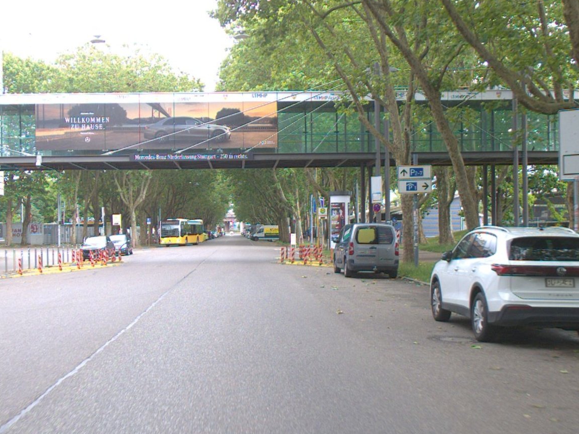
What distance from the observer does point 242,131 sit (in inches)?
1594

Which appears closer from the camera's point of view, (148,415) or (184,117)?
(148,415)

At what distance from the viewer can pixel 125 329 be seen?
42.1 feet

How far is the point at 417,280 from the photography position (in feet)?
84.6

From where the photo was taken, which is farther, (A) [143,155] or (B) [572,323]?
(A) [143,155]

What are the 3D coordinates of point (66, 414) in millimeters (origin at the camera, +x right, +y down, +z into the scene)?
(-1879, 1586, 6791)

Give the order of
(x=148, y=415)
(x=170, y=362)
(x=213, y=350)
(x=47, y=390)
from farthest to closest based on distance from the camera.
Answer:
(x=213, y=350) → (x=170, y=362) → (x=47, y=390) → (x=148, y=415)

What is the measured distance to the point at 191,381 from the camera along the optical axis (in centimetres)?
837

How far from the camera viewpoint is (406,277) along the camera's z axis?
2750 cm

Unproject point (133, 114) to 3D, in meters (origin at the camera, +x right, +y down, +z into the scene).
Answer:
(-7.72, -4.83, 40.15)

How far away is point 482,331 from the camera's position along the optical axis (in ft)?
39.6

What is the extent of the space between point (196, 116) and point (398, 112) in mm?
11129

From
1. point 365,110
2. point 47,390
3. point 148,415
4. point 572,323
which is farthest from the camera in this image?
point 365,110

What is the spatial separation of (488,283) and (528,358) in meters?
1.65

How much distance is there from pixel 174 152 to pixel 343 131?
8426 millimetres

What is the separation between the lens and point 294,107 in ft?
132

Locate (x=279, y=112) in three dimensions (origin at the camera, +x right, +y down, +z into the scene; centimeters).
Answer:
(-51, -490, 4005)

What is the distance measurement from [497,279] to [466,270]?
147 centimetres

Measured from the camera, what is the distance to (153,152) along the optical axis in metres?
40.1

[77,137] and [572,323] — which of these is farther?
[77,137]

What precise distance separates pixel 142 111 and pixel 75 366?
104 feet

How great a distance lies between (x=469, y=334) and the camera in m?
12.7

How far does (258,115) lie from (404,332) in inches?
1130
